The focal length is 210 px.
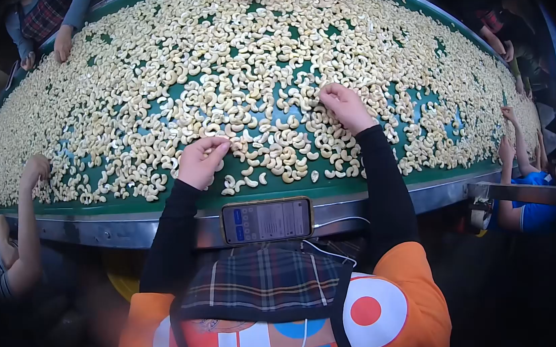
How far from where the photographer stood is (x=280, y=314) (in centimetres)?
17.8

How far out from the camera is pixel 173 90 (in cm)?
36.6

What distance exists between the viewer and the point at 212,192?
1.239 feet

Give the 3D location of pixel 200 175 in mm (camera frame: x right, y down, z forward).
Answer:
(-121, 2, 307)

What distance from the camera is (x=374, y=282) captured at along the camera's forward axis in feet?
0.625

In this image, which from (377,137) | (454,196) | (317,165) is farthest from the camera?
(454,196)

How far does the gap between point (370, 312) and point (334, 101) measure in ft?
1.088

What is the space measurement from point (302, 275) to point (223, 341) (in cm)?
11.5

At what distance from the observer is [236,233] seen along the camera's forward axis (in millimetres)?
347

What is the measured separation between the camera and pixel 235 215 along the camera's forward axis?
0.346m

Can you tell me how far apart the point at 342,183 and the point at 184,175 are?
0.302 meters

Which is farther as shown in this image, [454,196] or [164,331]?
[454,196]

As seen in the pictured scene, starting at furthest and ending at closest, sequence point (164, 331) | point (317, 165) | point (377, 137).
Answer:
point (317, 165) → point (377, 137) → point (164, 331)

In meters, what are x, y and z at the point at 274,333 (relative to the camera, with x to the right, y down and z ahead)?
(-0.003, 0.167, 0.169)

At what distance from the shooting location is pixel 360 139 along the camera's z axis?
1.172ft

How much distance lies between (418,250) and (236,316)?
0.279 metres

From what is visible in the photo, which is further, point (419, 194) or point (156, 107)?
point (419, 194)

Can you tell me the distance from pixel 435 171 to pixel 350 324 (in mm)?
480

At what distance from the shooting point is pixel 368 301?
17.5 cm

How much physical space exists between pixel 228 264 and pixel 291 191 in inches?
7.92

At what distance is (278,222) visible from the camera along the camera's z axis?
35.5 centimetres

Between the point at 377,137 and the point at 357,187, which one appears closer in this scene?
the point at 377,137

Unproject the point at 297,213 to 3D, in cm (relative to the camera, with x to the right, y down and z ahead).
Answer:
(3.5, 7.0, 36.1)
